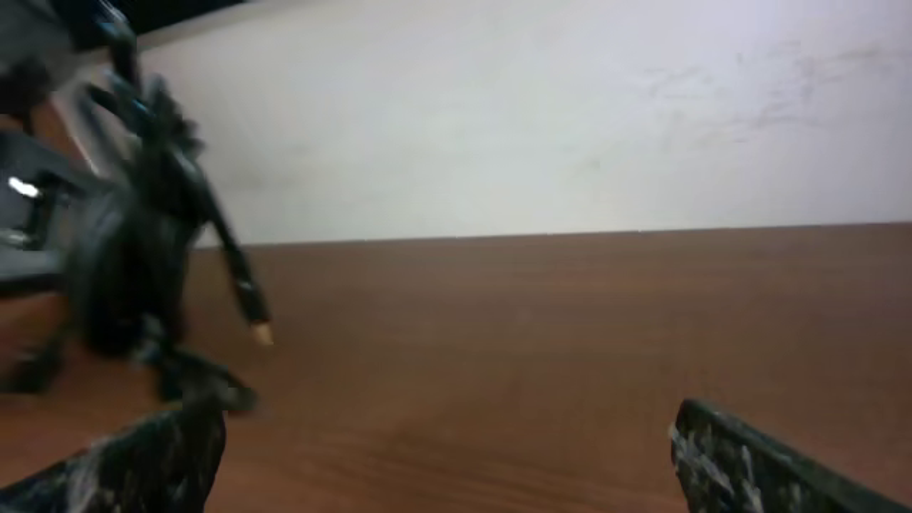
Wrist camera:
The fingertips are 23.5cm off the work surface.
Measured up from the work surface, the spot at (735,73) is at 19.0cm.
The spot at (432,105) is 20.5cm above the work surface.
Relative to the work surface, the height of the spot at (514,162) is 11.3cm.
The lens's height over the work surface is 30.8cm.
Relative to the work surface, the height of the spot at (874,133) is 10.6cm.
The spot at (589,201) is 4.8cm above the work surface.
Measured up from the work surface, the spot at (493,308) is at 0.0cm.
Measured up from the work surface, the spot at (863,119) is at 12.3cm.
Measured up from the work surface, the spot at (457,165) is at 11.6cm.
